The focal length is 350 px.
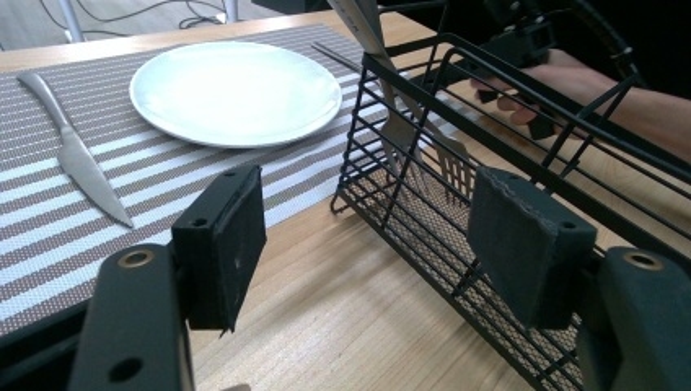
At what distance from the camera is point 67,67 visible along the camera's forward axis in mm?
358

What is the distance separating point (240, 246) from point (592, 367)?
7.8cm

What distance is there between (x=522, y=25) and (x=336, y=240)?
266mm

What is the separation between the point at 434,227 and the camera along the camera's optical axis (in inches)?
10.50

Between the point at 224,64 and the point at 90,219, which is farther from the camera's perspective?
the point at 224,64

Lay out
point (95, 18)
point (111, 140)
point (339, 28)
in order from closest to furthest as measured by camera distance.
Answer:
point (111, 140) → point (339, 28) → point (95, 18)

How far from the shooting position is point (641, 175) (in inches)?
15.00

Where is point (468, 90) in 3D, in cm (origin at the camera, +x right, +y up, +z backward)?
(16.5, 13.8, -46.4)

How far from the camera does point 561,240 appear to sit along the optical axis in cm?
7.1

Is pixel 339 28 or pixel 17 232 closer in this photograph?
pixel 17 232

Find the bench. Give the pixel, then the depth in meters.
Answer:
[343, 310], 0.219 meters

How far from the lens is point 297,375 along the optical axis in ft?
0.617

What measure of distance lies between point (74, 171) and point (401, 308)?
25.4 cm

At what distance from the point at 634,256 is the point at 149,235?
0.250 metres

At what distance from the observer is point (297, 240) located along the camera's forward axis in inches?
9.85

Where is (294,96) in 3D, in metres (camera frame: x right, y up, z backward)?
(-0.053, 0.105, -0.377)

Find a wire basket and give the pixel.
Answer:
(520, 153)

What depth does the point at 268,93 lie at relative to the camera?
0.374 metres

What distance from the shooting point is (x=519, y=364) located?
189 millimetres
